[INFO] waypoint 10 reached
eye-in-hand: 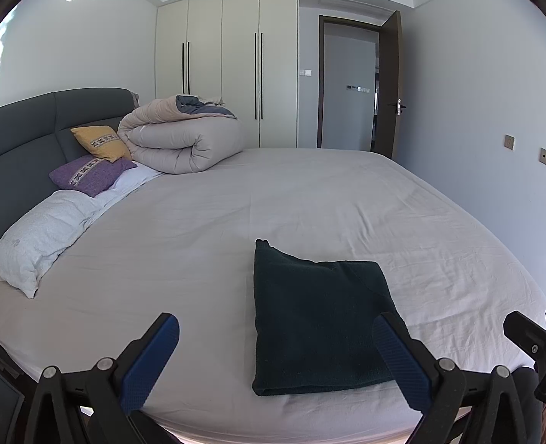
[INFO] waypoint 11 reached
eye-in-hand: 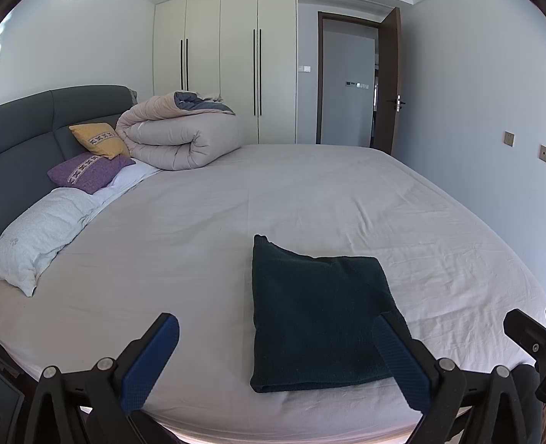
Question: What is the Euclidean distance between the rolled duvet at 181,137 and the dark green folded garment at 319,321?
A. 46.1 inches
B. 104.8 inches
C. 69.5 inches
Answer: A

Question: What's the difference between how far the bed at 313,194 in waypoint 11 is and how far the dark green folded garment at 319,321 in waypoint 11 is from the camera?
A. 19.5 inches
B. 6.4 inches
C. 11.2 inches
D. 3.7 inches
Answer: A

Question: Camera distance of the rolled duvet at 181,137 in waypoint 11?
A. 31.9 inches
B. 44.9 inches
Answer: B

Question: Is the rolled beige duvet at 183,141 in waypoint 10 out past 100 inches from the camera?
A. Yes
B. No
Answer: B

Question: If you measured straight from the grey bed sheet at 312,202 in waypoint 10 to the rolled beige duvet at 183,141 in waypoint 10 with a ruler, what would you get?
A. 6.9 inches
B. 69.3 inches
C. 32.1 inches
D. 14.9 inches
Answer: C

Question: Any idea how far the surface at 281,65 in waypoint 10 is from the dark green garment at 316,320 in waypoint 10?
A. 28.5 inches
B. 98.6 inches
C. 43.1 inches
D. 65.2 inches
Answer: B

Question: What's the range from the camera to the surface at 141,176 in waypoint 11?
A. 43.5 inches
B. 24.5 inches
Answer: A

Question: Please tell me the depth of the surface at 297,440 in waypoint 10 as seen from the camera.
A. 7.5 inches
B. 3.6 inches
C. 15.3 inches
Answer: A

